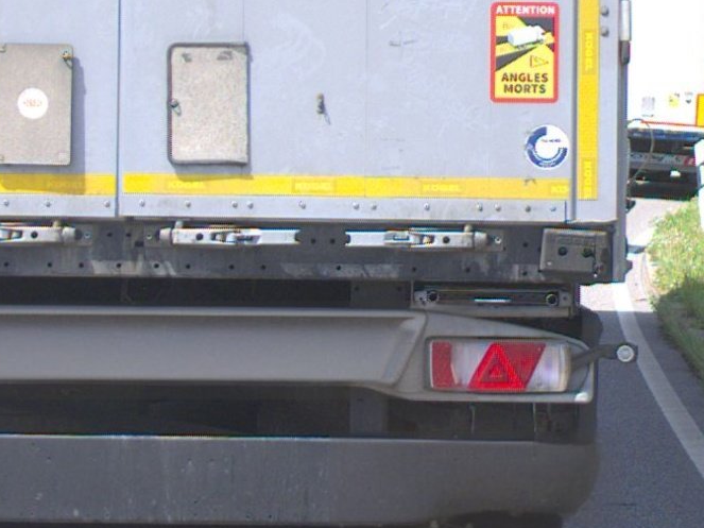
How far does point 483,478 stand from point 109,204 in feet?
3.81

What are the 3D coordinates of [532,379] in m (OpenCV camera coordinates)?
(0.45, 0.29, 9.16)

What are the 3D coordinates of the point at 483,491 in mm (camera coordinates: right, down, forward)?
(331, 568, 9169)

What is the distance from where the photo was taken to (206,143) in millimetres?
9260

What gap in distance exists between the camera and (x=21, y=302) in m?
11.6

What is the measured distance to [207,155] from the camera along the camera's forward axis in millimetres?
9260

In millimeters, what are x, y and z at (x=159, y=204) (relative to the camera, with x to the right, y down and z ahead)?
(-478, -146, 9038)

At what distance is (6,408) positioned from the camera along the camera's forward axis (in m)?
9.66

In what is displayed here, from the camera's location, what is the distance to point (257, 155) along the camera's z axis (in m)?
9.28

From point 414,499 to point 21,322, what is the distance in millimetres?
2308

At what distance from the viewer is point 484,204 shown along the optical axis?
9.04 metres

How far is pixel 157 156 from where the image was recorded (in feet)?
30.6

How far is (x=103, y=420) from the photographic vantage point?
9812 mm

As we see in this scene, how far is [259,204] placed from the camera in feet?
29.6
